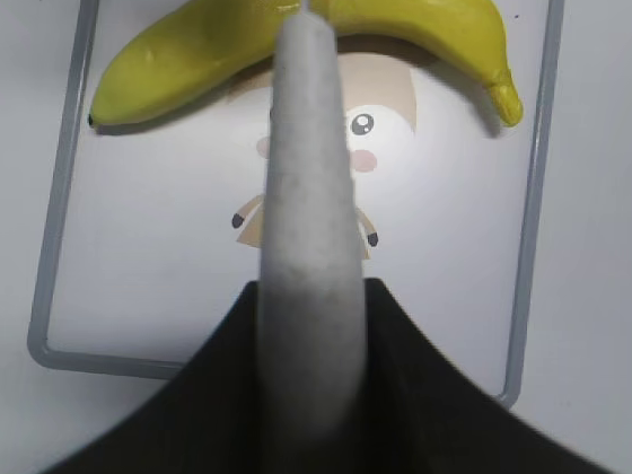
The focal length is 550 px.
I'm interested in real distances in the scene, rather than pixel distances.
line length pixel (175, 289) to pixel (270, 310)	16 cm.
dist pixel (605, 323) to pixel (189, 456)	25 cm.
distance from camera to pixel (189, 456)	6 cm.
which farther pixel (514, 429) or pixel (270, 310)	Pixel (270, 310).
lens-to-pixel (87, 64) distance	25 cm.
